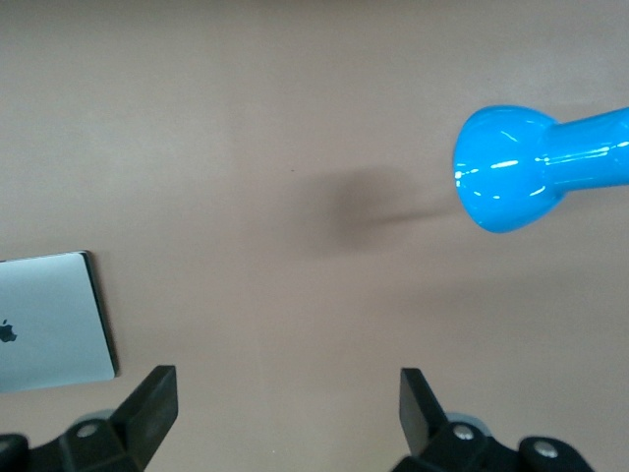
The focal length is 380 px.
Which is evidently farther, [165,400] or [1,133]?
[1,133]

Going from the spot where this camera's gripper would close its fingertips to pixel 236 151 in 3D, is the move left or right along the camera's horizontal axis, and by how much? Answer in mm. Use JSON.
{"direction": "left", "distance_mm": 107}

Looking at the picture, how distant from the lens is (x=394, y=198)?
569 millimetres

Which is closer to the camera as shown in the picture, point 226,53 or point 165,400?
point 165,400

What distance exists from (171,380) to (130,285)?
505 mm

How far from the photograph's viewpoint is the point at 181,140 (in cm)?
55.5

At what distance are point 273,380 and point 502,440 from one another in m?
0.40

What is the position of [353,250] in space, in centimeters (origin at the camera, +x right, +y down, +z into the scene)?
(5.5, 1.9, 58.2)

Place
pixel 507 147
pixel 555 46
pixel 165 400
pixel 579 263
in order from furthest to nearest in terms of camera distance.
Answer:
pixel 579 263
pixel 555 46
pixel 507 147
pixel 165 400

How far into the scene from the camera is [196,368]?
612 millimetres

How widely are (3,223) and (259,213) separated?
0.39 m

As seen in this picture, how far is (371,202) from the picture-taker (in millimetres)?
570

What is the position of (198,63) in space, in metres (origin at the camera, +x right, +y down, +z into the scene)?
(-0.169, -0.248, 0.538)

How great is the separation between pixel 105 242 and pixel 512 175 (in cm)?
55.7

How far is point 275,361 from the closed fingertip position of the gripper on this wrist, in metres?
0.47

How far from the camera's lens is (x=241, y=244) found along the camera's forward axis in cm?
58.0

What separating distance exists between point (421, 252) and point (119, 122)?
0.49 metres

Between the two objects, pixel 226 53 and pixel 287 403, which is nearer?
pixel 226 53

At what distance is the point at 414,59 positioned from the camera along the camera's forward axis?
0.54 m

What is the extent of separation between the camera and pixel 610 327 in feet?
1.97

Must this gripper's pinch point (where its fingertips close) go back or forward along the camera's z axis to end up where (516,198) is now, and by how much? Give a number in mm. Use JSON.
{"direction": "forward", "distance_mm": 150}

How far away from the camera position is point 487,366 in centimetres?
61.2

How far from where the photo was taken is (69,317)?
0.59 meters

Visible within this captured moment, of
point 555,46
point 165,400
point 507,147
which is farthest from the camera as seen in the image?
point 555,46

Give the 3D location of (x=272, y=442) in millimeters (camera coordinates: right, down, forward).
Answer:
(-74, 344, 634)

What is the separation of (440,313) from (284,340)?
0.25 m

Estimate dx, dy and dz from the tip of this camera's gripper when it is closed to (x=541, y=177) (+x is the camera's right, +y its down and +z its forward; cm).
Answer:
(18.6, -10.7, 13.2)
